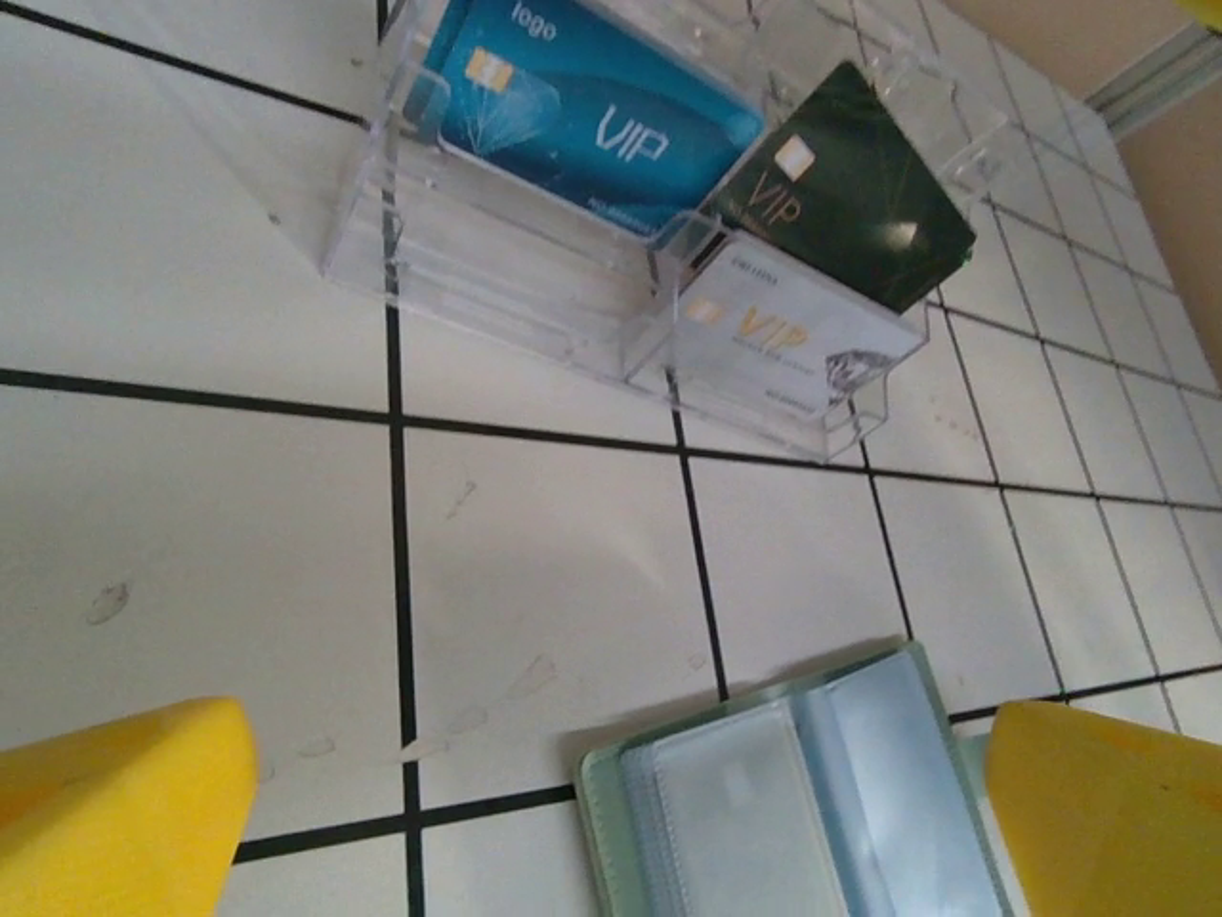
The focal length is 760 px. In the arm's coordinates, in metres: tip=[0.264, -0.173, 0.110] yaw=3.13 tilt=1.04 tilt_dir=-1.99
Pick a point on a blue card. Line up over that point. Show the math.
Blue card: at (592, 94)
Spot straight below the gripper: (364, 778)
Offset right in the image: about 0.018 m
Offset up in the image: about 0.171 m
Image right, in the arm's axes = (cos(yaw), sin(yaw)) = (cos(3.13), sin(3.13)) = (-1.000, 0.012)
Image up, in the arm's axes = (-sin(yaw), cos(yaw)) = (-0.012, -1.000)
Move = offset right * image right + offset up * image up = 0.018 * (-1.000, 0.012) + 0.171 * (-0.012, -1.000) = (-0.020, -0.171) m
Target = tip + move = (0.264, -0.173) + (-0.020, -0.171) = (0.244, -0.344) m
Length of the move = sqrt((-0.020)^2 + (-0.171)^2) = 0.172 m
Lined up already (within 0.02 m)? 0.172 >= 0.02, so no
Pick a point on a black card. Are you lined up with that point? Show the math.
Black card: at (848, 184)
Spot straight below the gripper: (364, 778)
Offset right in the image: about 0.098 m
Offset up in the image: about 0.167 m
Image right, in the arm's axes = (cos(yaw), sin(yaw)) = (cos(3.13), sin(3.13)) = (-1.000, 0.012)
Image up, in the arm's axes = (-sin(yaw), cos(yaw)) = (-0.012, -1.000)
Move = offset right * image right + offset up * image up = 0.098 * (-1.000, 0.012) + 0.167 * (-0.012, -1.000) = (-0.100, -0.166) m
Target = tip + move = (0.264, -0.173) + (-0.100, -0.166) = (0.164, -0.339) m
Length of the move = sqrt((-0.100)^2 + (-0.166)^2) = 0.194 m
Lined up (within 0.02 m)? 0.194 >= 0.02, so no
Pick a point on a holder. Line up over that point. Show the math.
Holder: at (802, 803)
Spot straight below the gripper: (364, 778)
Offset right in the image: about 0.125 m
Offset up in the image: about -0.003 m
Image right, in the arm's axes = (cos(yaw), sin(yaw)) = (cos(3.13), sin(3.13)) = (-1.000, 0.012)
Image up, in the arm's axes = (-sin(yaw), cos(yaw)) = (-0.012, -1.000)
Move = offset right * image right + offset up * image up = 0.125 * (-1.000, 0.012) + (-0.003) * (-0.012, -1.000) = (-0.125, 0.005) m
Target = tip + move = (0.264, -0.173) + (-0.125, 0.005) = (0.139, -0.168) m
Length of the move = sqrt((-0.125)^2 + 0.005^2) = 0.125 m
Lined up already (within 0.02 m)? 0.125 >= 0.02, so no
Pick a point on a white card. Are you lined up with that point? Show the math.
White card: at (783, 335)
Spot straight below the gripper: (364, 778)
Offset right in the image: about 0.110 m
Offset up in the image: about 0.141 m
Image right, in the arm's axes = (cos(yaw), sin(yaw)) = (cos(3.13), sin(3.13)) = (-1.000, 0.012)
Image up, in the arm's axes = (-sin(yaw), cos(yaw)) = (-0.012, -1.000)
Move = offset right * image right + offset up * image up = 0.110 * (-1.000, 0.012) + 0.141 * (-0.012, -1.000) = (-0.112, -0.140) m
Target = tip + move = (0.264, -0.173) + (-0.112, -0.140) = (0.152, -0.313) m
Length of the move = sqrt((-0.112)^2 + (-0.140)^2) = 0.179 m
Lined up (within 0.02 m)? 0.179 >= 0.02, so no
